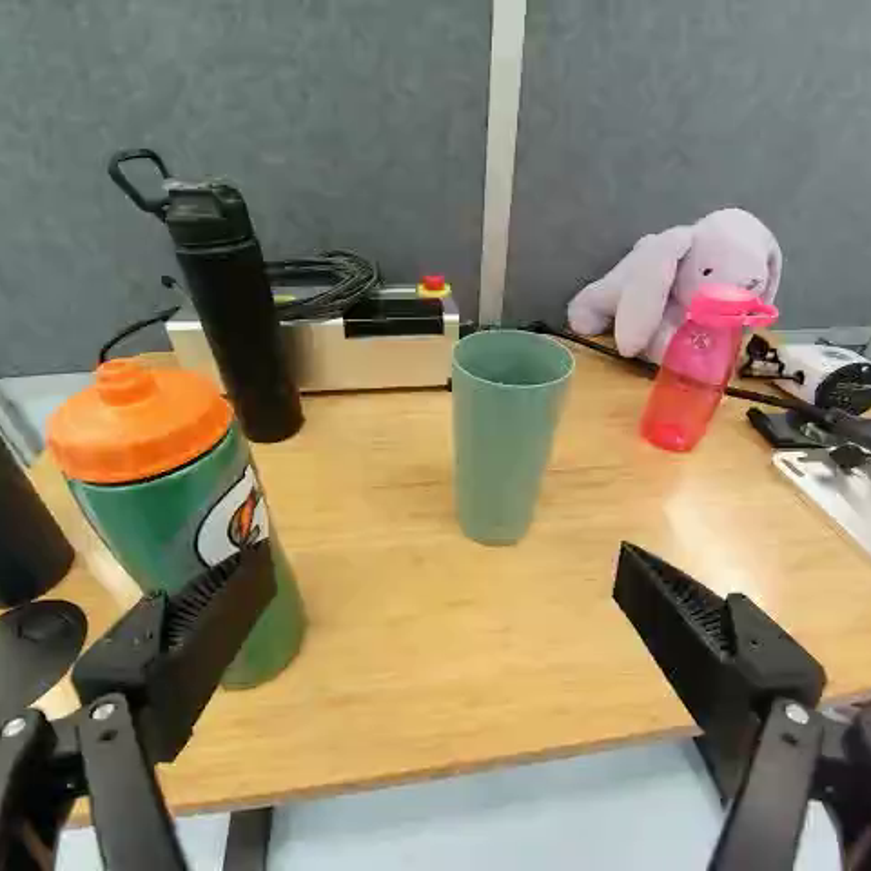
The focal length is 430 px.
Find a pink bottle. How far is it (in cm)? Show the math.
Position in the image: (695, 372)
Opposite edges: (666, 347), (728, 384)
Span in pixels = √((728 - 666)² + (384 - 347)²) = 72 px
Physical span ≈ 7.2 cm
Depth = focal length · physical span / span in pixels = 430 · 7.2 / 72 = 43.0 cm
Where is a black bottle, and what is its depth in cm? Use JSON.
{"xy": [236, 309], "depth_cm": 41.4}
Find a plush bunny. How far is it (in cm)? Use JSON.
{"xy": [685, 276], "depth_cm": 53.5}
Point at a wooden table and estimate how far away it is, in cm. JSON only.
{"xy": [394, 699], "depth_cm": 28.8}
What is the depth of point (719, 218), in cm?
51.5
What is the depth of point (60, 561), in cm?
35.2
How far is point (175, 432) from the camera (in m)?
0.18
